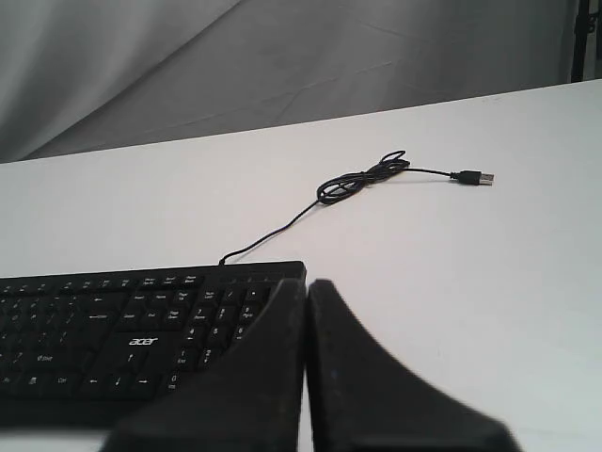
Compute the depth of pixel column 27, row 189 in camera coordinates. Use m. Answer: 0.671
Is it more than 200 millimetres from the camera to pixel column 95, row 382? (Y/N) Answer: Y
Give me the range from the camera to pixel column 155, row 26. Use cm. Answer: 106.1
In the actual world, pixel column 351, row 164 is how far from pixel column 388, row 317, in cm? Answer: 24.6
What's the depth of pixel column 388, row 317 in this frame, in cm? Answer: 35.1
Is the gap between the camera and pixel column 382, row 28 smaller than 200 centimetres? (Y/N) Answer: Y
